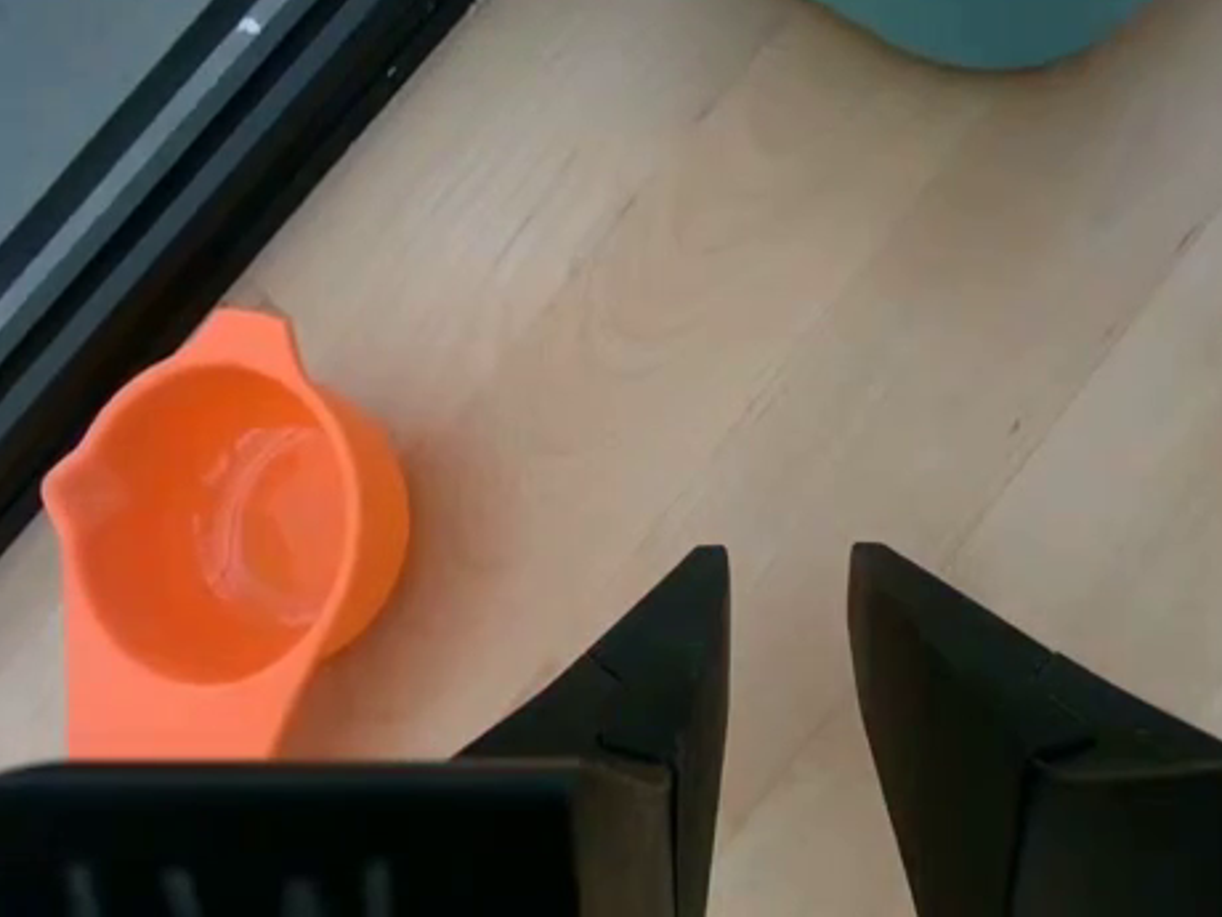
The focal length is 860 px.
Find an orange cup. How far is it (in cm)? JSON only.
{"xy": [229, 535], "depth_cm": 17.4}
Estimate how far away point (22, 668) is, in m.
0.18
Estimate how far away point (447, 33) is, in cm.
19.5
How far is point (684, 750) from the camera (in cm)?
6.5
